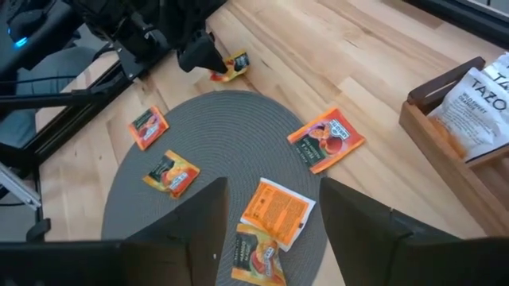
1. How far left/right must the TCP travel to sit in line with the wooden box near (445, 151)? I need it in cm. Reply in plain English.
Lining my fingers up with the wooden box near (445, 151) takes a sideways move of 16.9 cm to the right.
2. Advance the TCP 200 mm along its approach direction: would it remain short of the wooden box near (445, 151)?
No.
